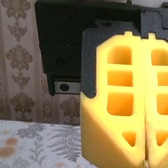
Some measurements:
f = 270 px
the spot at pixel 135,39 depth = 12.2 centimetres.
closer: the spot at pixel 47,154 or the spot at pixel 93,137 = The spot at pixel 93,137.
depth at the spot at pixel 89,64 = 11.4 centimetres.
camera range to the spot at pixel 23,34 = 73.4 centimetres.
